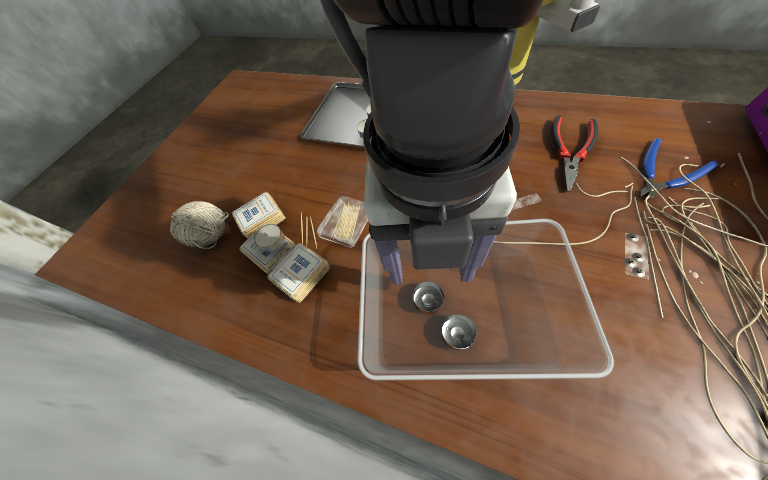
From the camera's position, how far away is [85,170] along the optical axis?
1.820 m

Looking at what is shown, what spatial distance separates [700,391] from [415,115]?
399 millimetres

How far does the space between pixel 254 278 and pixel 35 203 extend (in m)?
2.422

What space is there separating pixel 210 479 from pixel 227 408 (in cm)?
13.4

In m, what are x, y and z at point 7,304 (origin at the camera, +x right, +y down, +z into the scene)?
(-0.467, 0.080, 0.338)

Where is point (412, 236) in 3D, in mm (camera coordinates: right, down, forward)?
(15, -2, 140)

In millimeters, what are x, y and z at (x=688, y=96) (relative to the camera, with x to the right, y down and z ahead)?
(1620, -763, 1448)

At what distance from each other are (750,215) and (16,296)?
3.397 feet

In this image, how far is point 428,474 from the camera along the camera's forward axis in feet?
0.911

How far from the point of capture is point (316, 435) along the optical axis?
0.268m

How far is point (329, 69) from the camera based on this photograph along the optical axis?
80.49 inches

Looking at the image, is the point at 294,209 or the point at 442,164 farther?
the point at 294,209

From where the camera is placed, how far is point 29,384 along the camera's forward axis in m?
0.158

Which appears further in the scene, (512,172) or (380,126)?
(512,172)

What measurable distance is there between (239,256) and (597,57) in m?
2.335

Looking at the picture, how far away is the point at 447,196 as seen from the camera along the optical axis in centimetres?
11.4

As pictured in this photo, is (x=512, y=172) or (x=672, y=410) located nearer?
(x=672, y=410)

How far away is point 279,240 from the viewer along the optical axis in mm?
379

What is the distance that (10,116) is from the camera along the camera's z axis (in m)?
1.699

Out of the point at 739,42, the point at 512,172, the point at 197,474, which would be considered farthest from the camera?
the point at 739,42

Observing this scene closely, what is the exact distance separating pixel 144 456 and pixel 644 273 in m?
0.479

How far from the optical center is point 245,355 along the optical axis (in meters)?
0.344

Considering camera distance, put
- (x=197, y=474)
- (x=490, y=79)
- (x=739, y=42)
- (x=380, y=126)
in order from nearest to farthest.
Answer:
(x=490, y=79) < (x=380, y=126) < (x=197, y=474) < (x=739, y=42)
